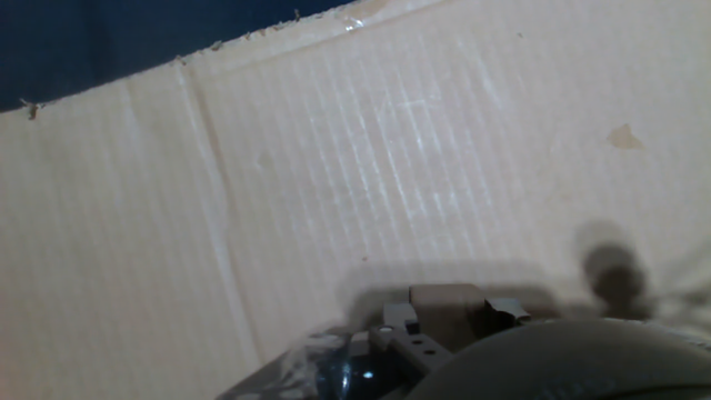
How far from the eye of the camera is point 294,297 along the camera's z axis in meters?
0.243

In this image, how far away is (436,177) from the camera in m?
0.243

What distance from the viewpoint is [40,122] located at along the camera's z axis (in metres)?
0.249

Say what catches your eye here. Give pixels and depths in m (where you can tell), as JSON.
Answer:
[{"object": "tiny tan-brown wooden cube", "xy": [448, 299]}, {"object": "large brown cardboard sheet", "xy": [366, 145], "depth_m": 0.245}]

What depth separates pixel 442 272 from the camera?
241 mm

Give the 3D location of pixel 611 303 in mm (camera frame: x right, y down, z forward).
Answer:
(117, 47, 238)

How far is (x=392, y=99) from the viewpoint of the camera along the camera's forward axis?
24.5cm

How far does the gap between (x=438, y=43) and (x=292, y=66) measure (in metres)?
0.072

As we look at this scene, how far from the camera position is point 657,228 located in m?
0.238

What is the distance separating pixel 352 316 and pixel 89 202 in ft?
0.459

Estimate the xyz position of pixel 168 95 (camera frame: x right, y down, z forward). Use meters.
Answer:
(-0.096, -0.053, 0.249)

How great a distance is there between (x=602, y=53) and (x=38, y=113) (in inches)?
10.90

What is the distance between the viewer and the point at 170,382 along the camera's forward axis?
0.243 m

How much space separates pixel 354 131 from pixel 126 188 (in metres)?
0.115

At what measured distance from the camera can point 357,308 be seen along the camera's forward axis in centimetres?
24.2
